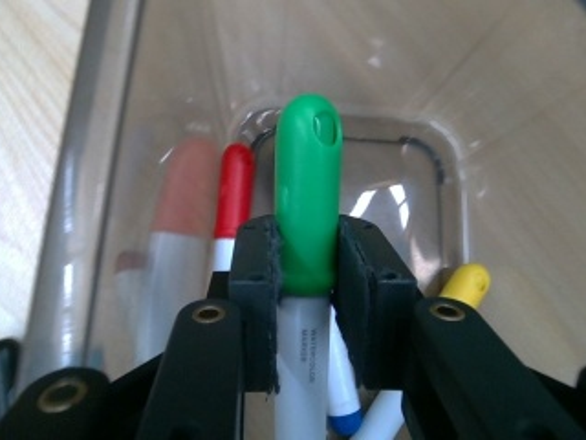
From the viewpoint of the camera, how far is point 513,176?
0.727ft

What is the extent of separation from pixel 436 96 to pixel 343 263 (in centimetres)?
15.5

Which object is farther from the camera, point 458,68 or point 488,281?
point 458,68

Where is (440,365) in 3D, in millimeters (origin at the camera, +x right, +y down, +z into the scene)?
(22, 22, 62)

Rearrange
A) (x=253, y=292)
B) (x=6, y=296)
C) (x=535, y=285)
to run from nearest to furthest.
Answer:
(x=253, y=292), (x=6, y=296), (x=535, y=285)

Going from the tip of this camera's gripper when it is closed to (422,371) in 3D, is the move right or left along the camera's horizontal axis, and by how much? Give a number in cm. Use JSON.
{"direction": "right", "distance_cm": 2.0}

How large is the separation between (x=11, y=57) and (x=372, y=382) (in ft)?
0.772

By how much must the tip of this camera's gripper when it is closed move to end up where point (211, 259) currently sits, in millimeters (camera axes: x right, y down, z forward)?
(-42, 12, 77)

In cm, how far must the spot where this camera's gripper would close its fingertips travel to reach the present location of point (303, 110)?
3.6

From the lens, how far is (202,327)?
0.067 metres

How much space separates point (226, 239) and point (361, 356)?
0.107 meters

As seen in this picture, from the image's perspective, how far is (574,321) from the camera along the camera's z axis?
0.211 metres

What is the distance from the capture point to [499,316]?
20.6 cm

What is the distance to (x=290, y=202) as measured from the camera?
0.104 meters

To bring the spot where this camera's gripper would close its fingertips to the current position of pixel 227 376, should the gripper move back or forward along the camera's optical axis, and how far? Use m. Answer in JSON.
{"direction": "back", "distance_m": 0.057}

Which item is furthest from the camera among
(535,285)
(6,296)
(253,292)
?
(535,285)

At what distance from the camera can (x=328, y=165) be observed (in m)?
0.103

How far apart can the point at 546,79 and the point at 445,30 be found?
0.210 feet

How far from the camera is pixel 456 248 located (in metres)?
0.211

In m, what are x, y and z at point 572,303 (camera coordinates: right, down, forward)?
(0.144, 0.043, 0.212)

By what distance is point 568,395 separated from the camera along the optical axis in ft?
0.209

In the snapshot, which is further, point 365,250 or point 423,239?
point 423,239

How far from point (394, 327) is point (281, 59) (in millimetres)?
170

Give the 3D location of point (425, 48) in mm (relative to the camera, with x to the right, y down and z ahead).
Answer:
(70, -91, 215)

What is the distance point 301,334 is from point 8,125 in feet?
0.622

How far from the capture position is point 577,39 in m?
0.229

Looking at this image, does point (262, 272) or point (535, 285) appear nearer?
point (262, 272)
